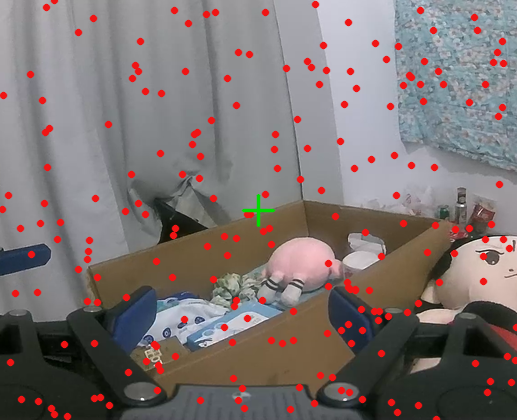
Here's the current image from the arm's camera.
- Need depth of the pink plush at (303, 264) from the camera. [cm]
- Estimated at 45.9 centimetres.
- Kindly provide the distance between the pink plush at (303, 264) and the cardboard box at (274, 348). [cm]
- 22.3 centimetres
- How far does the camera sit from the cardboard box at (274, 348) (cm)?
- Around 24.4 centimetres.
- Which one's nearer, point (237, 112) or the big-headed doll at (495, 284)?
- The nearer one is the big-headed doll at (495, 284).
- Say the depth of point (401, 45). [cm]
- About 156.9 centimetres.
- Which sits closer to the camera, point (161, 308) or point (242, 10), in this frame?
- The nearer one is point (161, 308).
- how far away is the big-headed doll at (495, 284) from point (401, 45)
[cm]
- I get 171.6 centimetres.
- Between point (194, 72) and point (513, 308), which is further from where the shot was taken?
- Point (194, 72), I'd say.
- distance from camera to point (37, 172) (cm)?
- Point (37, 172) sits about 103.8 centimetres away.
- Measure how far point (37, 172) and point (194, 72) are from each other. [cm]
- Around 81.5 centimetres.
